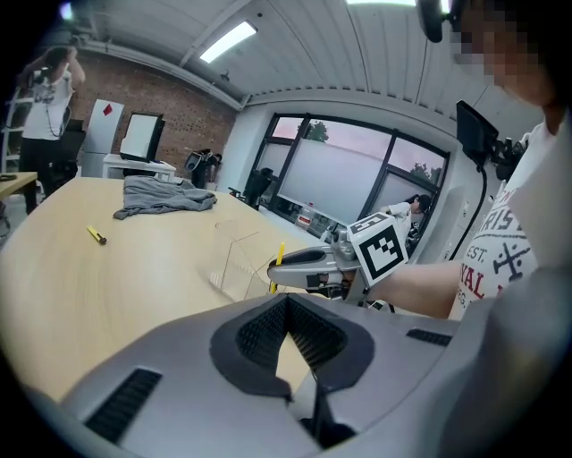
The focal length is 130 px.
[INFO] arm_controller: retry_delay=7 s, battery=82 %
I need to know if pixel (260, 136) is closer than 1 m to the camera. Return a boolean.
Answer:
false
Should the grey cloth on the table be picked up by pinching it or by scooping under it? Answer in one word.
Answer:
Pinching
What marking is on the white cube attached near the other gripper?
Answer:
It has a black and white square pattern, like a printed tracking marker.
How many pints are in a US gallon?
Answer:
Eight pints
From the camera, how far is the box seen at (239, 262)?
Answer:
0.21 m
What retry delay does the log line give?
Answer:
The retry delay is 7 s.
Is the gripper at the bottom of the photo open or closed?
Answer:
It's open
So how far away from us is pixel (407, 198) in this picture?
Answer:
1.65 m
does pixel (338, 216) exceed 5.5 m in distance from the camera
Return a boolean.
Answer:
false
